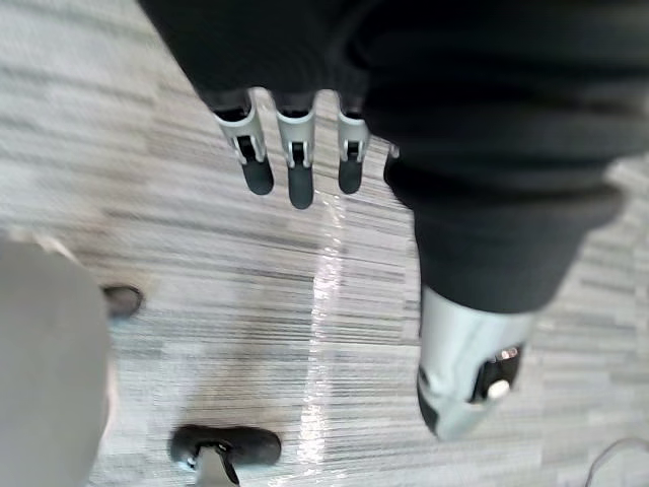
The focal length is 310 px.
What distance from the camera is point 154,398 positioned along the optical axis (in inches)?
19.63

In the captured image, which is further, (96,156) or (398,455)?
(398,455)

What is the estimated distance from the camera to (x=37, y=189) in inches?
18.16

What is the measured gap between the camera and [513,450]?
73.9cm

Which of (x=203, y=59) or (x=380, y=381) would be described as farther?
(x=380, y=381)

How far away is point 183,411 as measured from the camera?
0.511 meters

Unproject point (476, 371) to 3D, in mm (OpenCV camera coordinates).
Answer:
(33, 28, 70)

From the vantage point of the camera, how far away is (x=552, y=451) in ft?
2.585

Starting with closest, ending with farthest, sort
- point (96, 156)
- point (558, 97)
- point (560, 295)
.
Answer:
1. point (558, 97)
2. point (96, 156)
3. point (560, 295)

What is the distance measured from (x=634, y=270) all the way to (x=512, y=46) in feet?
4.616

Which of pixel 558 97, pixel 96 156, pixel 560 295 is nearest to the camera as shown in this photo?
pixel 558 97

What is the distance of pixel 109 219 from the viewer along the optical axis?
19.46 inches

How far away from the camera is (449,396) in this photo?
77 millimetres

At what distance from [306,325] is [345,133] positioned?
0.497m

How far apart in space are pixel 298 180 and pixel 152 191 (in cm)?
44.3

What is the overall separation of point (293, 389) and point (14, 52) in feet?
2.357

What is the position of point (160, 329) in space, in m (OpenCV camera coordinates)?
(-0.286, 0.128, 0.510)

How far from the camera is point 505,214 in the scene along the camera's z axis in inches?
2.27

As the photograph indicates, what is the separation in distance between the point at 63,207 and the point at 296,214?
0.370 m

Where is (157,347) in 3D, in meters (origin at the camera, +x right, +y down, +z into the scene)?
(-0.289, 0.158, 0.506)

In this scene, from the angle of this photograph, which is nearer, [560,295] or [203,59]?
[203,59]

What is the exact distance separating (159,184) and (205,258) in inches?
5.77

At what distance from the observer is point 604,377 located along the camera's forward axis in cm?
90.1
